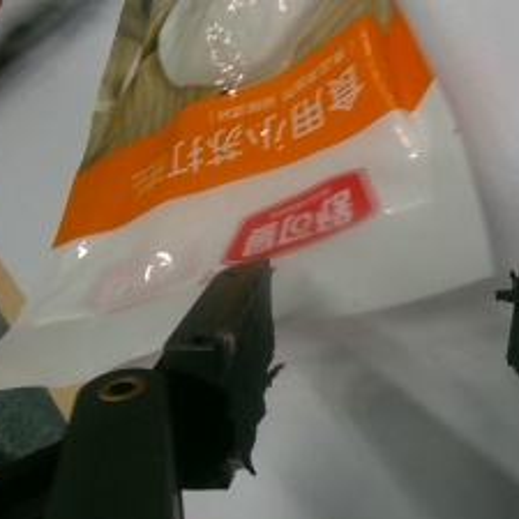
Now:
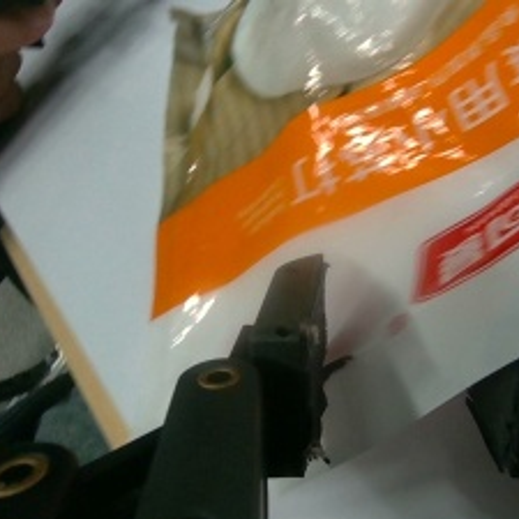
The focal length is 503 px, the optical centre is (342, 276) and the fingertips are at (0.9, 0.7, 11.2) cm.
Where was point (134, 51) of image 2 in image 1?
[82, 38]
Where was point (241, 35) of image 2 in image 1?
[167, 25]
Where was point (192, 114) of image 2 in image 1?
[122, 84]
